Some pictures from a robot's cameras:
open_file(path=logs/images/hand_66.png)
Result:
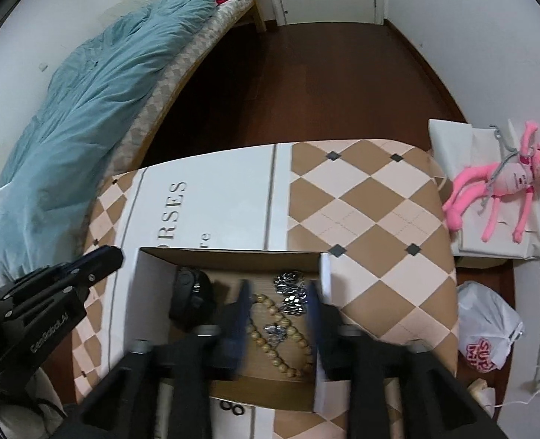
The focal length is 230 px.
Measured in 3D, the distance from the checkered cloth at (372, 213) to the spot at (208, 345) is 0.213 m.
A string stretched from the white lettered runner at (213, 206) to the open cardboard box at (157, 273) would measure 0.108 m.
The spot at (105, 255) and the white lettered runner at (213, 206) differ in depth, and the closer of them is the spot at (105, 255).
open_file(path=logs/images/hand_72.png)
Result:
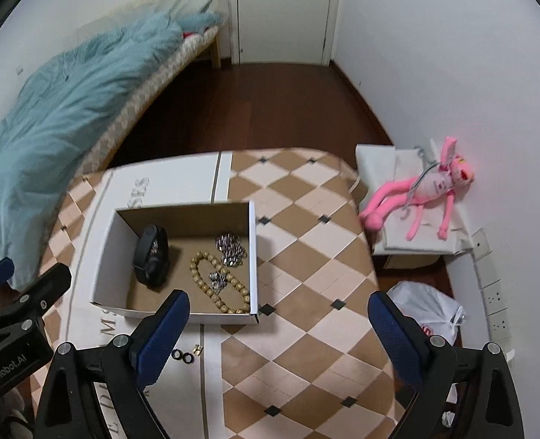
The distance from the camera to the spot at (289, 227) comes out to 0.308 m.
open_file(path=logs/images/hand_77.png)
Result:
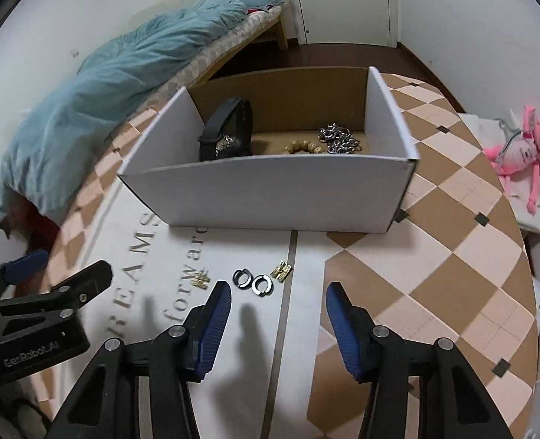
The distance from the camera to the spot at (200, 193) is 0.137 m.
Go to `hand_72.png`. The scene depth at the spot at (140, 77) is 0.575 m.
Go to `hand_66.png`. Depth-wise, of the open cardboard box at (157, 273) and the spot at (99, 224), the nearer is the open cardboard box at (157, 273).
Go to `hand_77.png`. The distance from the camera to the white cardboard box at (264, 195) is 0.130 m.
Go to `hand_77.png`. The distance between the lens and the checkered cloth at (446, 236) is 0.131 m.
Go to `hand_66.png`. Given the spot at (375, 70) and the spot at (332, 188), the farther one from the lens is the spot at (375, 70).
